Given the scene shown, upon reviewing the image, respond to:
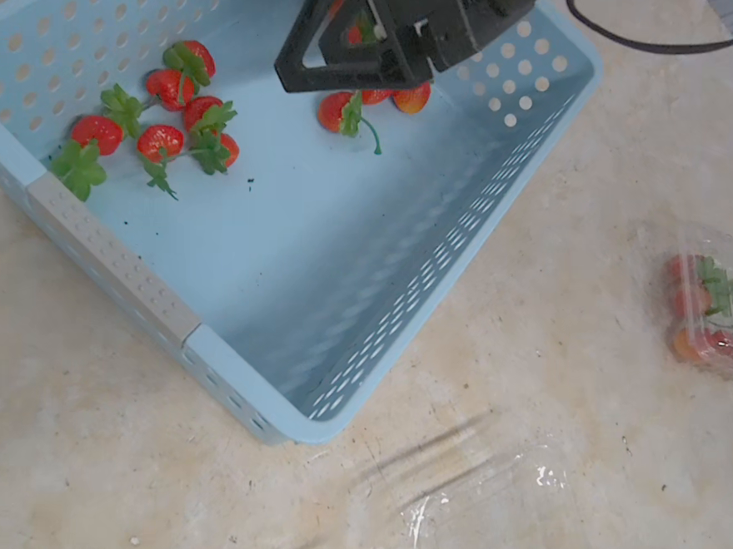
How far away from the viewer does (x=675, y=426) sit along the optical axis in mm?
394

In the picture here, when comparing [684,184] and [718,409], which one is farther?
[684,184]

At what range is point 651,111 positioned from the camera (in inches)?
20.51

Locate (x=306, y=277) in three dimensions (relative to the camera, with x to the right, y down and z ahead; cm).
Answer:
(-3.6, 0.3, 31.4)

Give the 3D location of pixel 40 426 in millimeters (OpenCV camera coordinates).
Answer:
(-149, 65, 233)

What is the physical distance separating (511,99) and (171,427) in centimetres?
28.7

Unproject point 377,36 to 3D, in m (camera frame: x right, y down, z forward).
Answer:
(0.003, -0.092, 0.244)

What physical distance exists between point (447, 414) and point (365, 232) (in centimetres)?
11.0

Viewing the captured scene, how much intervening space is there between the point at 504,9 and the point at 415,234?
14.4cm

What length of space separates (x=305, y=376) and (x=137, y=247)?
0.355 ft

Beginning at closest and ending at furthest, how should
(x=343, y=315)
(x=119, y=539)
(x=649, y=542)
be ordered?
(x=119, y=539) → (x=343, y=315) → (x=649, y=542)

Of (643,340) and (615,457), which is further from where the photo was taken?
(643,340)

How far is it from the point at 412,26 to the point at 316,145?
0.129 meters

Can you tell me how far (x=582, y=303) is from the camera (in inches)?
15.71

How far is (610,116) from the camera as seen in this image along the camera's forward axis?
0.494 m

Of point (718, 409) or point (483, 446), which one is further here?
point (718, 409)

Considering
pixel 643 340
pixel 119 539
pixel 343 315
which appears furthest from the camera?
pixel 643 340

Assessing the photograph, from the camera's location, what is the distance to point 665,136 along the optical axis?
1.686 ft

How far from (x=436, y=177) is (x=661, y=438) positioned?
0.213m

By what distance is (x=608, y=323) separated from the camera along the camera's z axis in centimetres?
40.3

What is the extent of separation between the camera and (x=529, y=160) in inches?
12.26

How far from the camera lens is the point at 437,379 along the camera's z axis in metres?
0.328

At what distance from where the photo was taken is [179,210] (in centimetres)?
29.8
